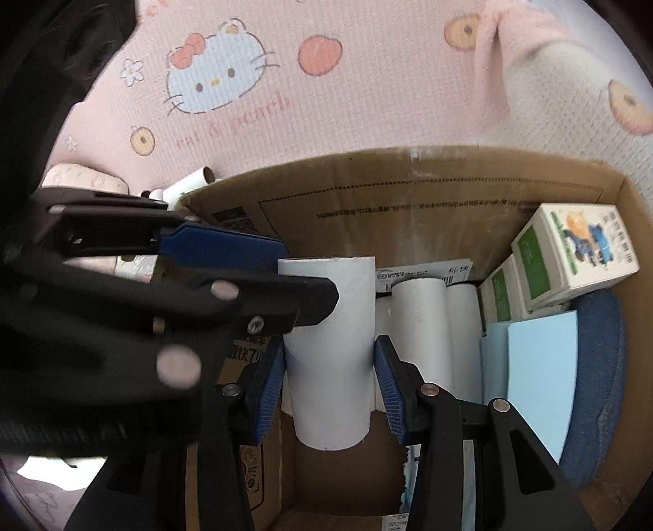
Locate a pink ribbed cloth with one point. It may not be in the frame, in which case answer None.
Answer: (347, 110)
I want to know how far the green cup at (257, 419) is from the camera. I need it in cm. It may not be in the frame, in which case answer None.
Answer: None
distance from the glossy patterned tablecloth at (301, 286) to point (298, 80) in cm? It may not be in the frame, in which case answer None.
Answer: None
